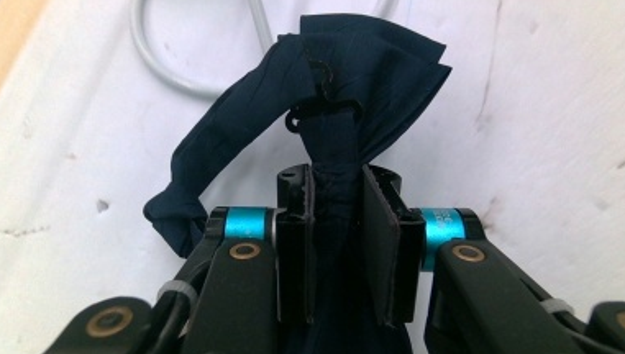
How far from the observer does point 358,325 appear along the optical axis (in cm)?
8.8

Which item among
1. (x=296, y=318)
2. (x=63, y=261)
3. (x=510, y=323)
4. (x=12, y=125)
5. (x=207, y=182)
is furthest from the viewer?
(x=12, y=125)

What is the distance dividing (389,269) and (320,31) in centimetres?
6.6

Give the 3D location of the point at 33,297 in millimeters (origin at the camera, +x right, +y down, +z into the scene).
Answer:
(-119, 52, 147)

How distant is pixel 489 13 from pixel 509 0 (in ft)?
0.03

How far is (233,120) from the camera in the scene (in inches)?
4.00

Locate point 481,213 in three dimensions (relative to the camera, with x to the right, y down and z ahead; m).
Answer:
(0.060, 0.013, 0.129)

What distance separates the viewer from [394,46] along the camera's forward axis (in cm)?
9.9

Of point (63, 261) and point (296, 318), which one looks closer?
point (296, 318)

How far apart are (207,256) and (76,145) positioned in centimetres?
13.6

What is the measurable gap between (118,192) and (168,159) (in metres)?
0.03

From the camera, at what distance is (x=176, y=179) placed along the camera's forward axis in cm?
12.1

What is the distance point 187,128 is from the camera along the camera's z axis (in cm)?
16.1

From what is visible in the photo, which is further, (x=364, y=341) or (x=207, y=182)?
(x=207, y=182)

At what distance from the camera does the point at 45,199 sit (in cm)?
16.2

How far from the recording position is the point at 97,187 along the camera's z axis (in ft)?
0.52

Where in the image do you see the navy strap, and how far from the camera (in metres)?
(340, 112), 0.096 metres

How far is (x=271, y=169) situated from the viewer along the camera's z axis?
148 mm
